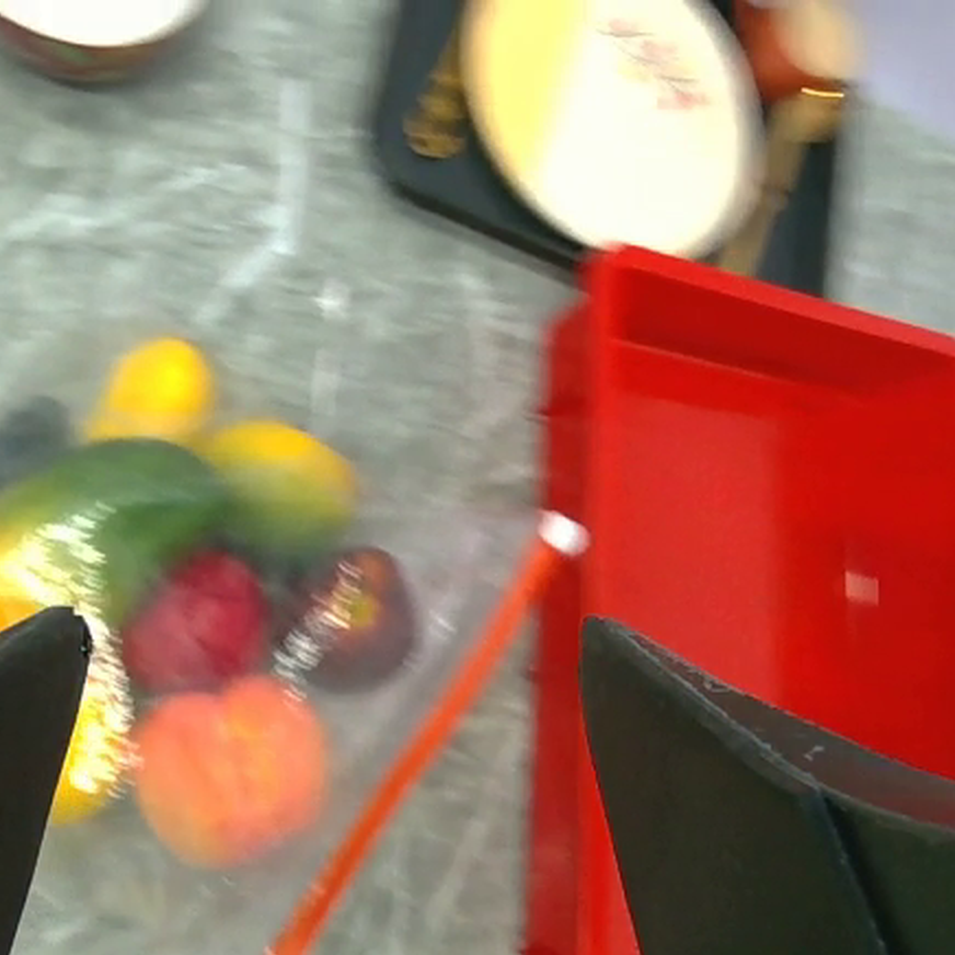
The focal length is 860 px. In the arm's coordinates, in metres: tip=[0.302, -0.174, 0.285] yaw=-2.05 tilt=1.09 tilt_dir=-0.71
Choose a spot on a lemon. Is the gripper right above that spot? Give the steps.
Lemon: pixel (160, 393)
Spot straight below the gripper: (148, 650)
Gap right in the picture ≈ 0.006 m
Gap up in the picture ≈ 0.109 m
Picture right, in the arm's axes = (cos(yaw), sin(yaw)) = (cos(-2.05), sin(-2.05)) = (-0.461, -0.887)
Picture up, in the arm's axes = (-sin(yaw), cos(yaw)) = (0.887, -0.461)
Move = gap right * picture right + gap up * picture up = 0.006 * (-0.461, -0.887) + 0.109 * (0.887, -0.461) = (0.094, -0.056) m
Goal = tip + move = (0.302, -0.174) + (0.094, -0.056) = (0.396, -0.230) m
Length of the move = sqrt(0.094^2 + (-0.056)^2) = 0.109 m
Lined up (within 0.02 m)? 0.109 >= 0.02, so no
